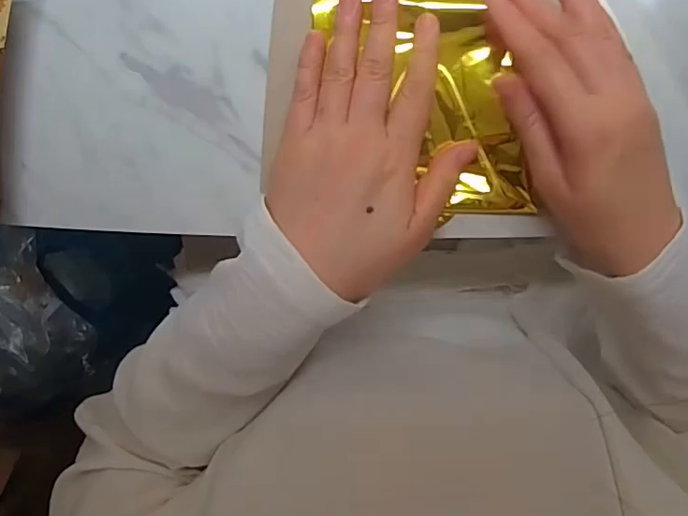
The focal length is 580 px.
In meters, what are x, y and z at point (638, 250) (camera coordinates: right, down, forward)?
(0.152, 0.000, 0.273)

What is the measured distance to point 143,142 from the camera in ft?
1.120

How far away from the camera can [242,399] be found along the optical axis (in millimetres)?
341

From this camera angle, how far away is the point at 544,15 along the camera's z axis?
0.862ft

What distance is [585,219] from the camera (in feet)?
0.890

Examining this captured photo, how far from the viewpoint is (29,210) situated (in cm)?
35.6

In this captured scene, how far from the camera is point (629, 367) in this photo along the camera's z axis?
0.353m

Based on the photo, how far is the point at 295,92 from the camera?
322 millimetres

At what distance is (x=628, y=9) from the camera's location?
310 millimetres

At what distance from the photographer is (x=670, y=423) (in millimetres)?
341
